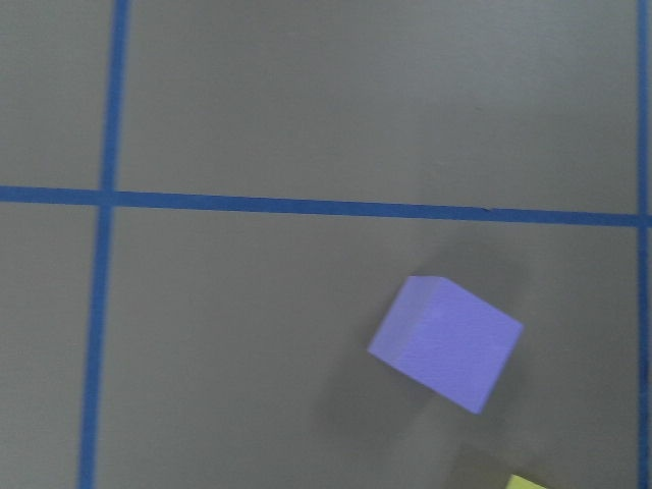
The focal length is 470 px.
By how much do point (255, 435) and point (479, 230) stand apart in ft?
0.71

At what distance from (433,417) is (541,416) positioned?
0.277ft

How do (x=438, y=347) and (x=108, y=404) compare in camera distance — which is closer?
(x=438, y=347)

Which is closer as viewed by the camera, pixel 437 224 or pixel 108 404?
pixel 108 404

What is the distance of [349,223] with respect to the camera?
33.5 cm

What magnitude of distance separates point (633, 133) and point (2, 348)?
0.48 metres

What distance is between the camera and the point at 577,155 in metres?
0.37

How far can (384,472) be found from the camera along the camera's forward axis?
331mm

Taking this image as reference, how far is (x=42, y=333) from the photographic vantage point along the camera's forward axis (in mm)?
299

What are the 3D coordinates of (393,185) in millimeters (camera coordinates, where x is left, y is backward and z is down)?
(-49, -341, -44)

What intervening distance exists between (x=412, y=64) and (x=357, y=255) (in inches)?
5.77

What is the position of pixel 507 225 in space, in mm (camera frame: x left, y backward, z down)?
(-136, -354, -16)

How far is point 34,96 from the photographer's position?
305 mm

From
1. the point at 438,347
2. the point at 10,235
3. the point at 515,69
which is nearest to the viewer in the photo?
the point at 438,347

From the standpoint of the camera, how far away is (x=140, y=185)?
0.31 m

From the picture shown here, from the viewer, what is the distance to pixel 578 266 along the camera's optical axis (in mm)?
362

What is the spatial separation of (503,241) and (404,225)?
7.8 centimetres

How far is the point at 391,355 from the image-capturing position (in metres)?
0.28

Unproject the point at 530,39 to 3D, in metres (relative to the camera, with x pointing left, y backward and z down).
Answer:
(-0.158, -0.365, -0.161)

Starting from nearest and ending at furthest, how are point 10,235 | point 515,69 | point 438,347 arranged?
1. point 438,347
2. point 10,235
3. point 515,69

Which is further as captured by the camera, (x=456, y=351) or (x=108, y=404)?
(x=108, y=404)

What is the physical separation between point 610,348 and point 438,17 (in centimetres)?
28.4

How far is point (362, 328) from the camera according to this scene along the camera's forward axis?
0.33 metres
